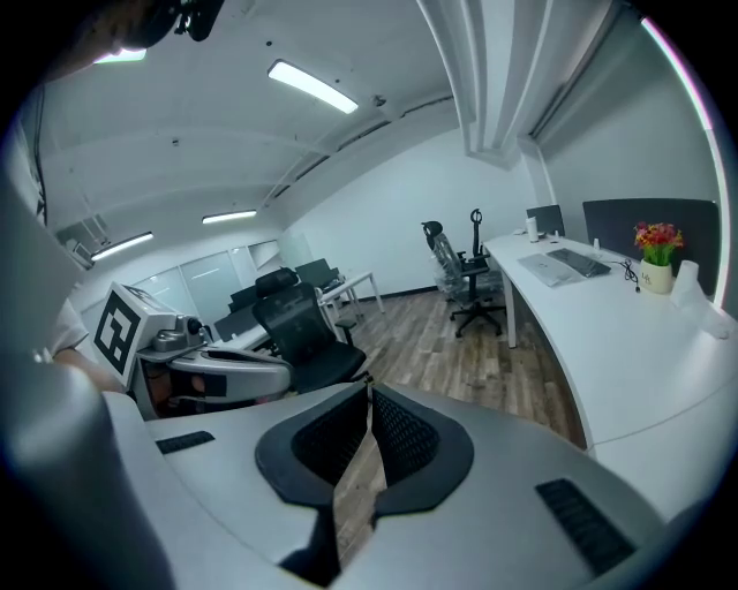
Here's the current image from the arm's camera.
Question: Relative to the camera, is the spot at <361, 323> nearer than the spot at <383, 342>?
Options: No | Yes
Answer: No

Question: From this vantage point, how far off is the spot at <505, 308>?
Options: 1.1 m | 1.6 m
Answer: 1.6 m

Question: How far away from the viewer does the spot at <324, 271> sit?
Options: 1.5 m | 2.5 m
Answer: 2.5 m

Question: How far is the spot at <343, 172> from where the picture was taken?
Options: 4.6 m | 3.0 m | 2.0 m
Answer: 3.0 m

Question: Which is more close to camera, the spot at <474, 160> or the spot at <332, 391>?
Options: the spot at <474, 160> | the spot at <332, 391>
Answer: the spot at <332, 391>

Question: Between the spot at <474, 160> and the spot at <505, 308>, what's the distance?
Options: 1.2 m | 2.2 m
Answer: 2.2 m

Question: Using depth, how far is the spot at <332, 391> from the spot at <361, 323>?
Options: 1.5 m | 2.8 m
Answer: 2.8 m

